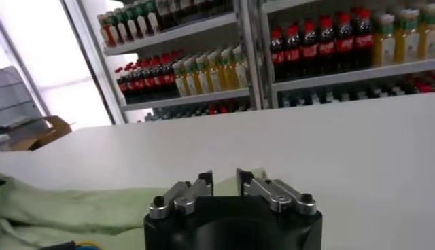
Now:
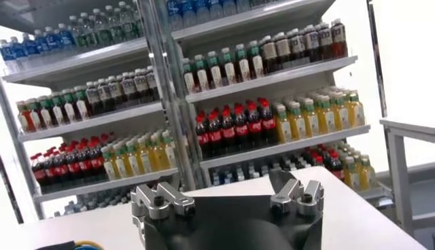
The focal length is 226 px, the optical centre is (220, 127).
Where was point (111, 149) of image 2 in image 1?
[182, 65]
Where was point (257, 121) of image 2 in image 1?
[348, 37]
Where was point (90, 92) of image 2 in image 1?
[160, 2]
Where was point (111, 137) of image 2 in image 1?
[182, 53]
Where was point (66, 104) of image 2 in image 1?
[139, 17]
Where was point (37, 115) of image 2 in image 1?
[115, 29]
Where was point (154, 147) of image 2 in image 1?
[224, 65]
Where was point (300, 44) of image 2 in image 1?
out of view
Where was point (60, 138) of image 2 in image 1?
[136, 54]
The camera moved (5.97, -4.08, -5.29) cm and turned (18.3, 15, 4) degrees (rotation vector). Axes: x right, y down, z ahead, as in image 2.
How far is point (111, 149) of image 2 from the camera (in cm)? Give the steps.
Match in image 1: (182, 65)
Lens distortion: small
Without the rotation = (182, 65) rotated by (-18.3, -15, -4) degrees = (117, 142)
Shift in y = 142 − 149 = -7 px, too small to triangulate
Depth ≈ 126.5 cm
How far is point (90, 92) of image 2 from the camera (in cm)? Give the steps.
Match in image 1: (160, 2)
Lens distortion: small
Without the rotation = (160, 2) rotated by (-18.3, -15, -4) degrees = (95, 83)
Shift in y = 83 − 92 = -9 px, too small to triangulate
Depth ≈ 122.9 cm
